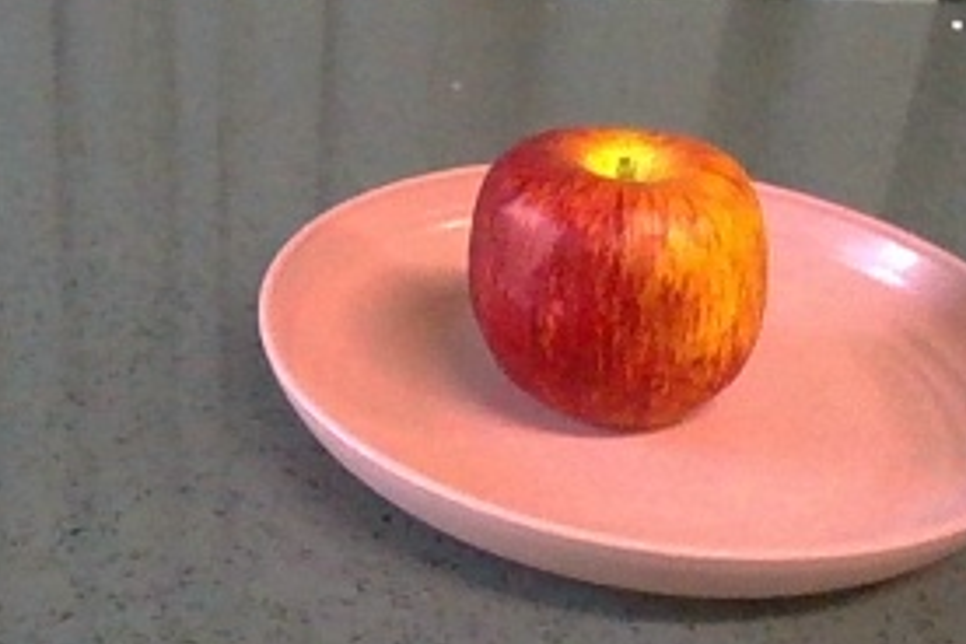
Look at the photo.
Q: Ignore everything else; how wide is the apple at pixel (x=621, y=281)?
A: 6.8 cm.
Q: Estimate how far the plate at pixel (x=876, y=456) lies from the apple at pixel (x=621, y=281) in the physical scene.
A: 8.1 cm.
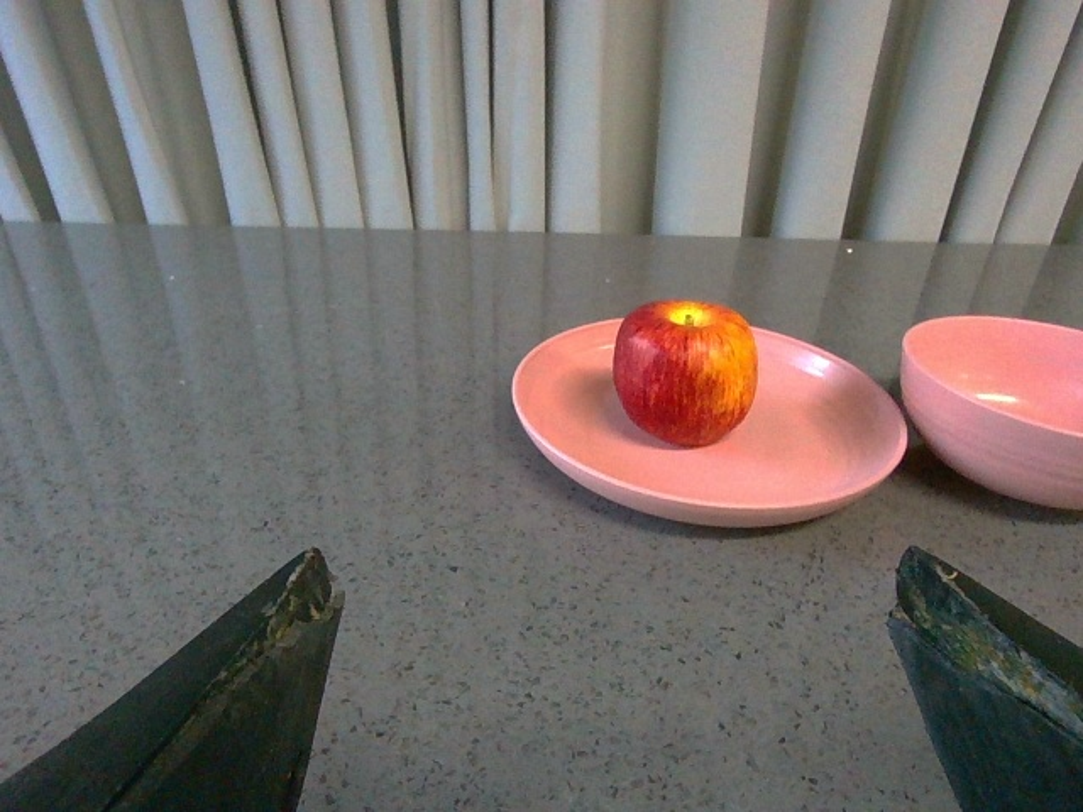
Q: Estimate how far the plate at pixel (x=796, y=459) lies from the apple at pixel (x=686, y=374) in the physical scene.
A: 7.6 cm.
